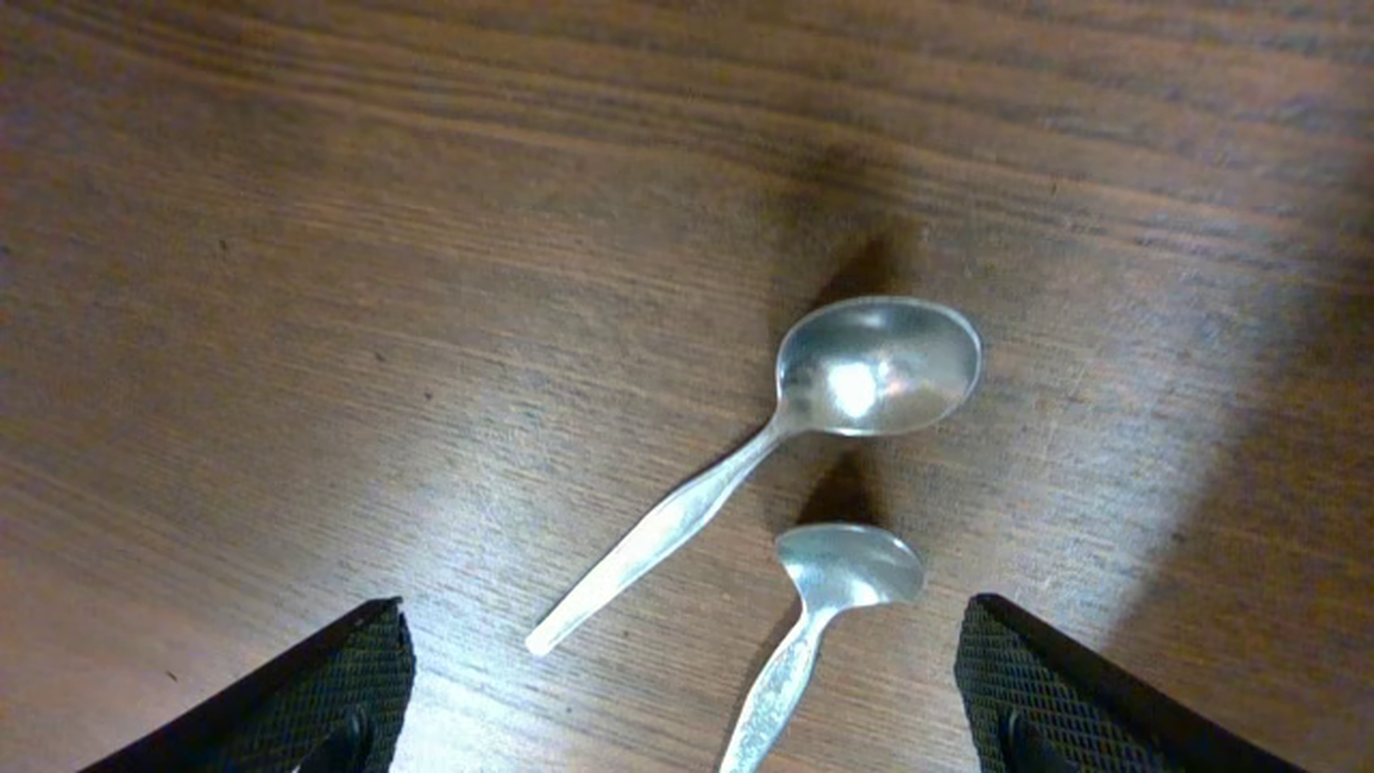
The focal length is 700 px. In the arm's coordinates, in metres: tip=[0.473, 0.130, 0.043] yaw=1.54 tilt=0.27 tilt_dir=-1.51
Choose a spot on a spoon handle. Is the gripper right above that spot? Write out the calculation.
Spoon handle: at (679, 516)
Going straight down, the gripper lands at: (754, 446)
Gap right in the image ≈ -0.015 m
Gap up in the image ≈ -0.021 m
Image right, in the arm's axes = (cos(yaw), sin(yaw)) = (cos(1.54), sin(1.54)) = (0.031, 1.000)
Image up, in the arm's axes = (-sin(yaw), cos(yaw)) = (-1.000, 0.031)
Move = gap right × image right + gap up × image up = -0.015 × (0.031, 1.000) + (-0.021) × (-1.000, 0.031) = (0.021, -0.016) m
Goal = tip + move = (0.473, 0.130) + (0.021, -0.016) = (0.494, 0.114) m
Length of the move = √(0.021² + (-0.016)²) = 0.026 m
Lined up (within 0.02 m)? 0.026 ≥ 0.02, so no
